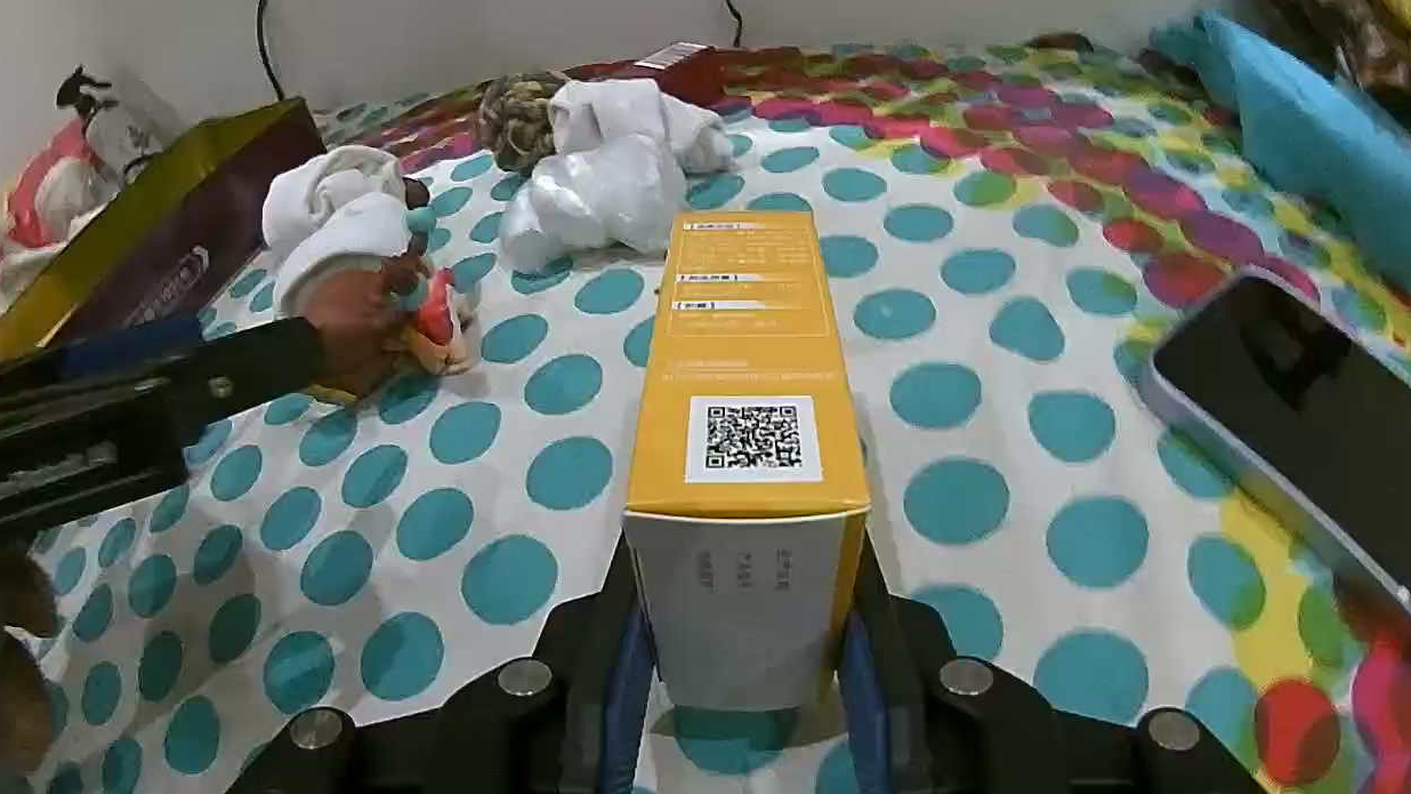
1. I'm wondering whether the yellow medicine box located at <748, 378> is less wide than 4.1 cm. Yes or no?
yes
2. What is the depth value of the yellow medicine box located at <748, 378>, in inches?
about 4.0 in
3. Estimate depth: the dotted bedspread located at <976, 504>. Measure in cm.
about 15.5 cm
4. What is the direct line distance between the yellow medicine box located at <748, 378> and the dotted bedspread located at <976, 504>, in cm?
about 8.1 cm
